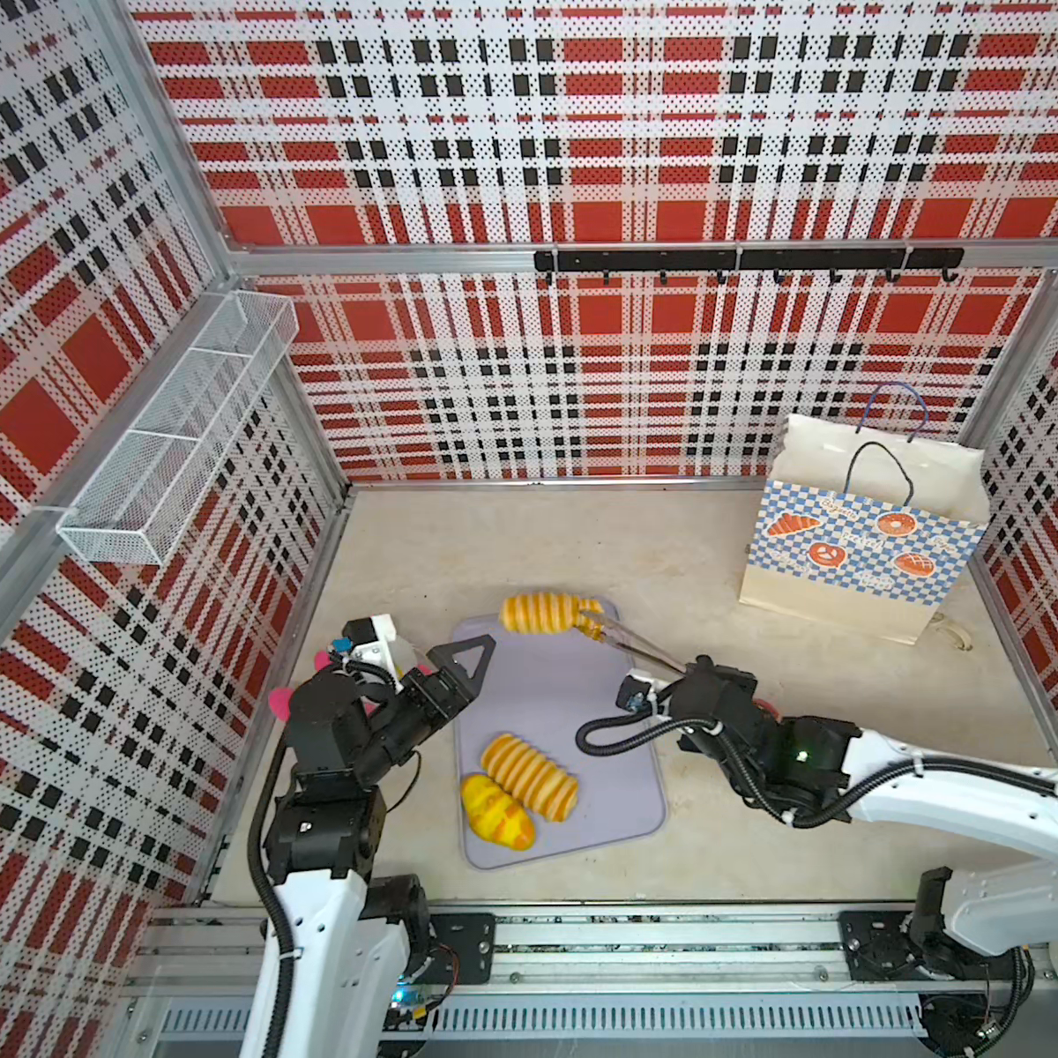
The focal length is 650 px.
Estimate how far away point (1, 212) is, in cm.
59.9
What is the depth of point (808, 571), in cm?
95.5
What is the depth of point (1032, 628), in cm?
104.0
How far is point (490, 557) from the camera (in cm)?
114.6
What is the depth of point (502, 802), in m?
0.83
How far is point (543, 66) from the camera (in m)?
0.75
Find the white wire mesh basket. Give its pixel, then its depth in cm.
(136, 509), 69.2 cm
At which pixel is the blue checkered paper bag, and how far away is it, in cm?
(865, 525), 86.5 cm
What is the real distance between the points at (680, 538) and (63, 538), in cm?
84.4
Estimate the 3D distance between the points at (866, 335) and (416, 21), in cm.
74.3
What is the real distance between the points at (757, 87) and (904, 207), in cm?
26.1
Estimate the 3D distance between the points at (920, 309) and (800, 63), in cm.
40.6
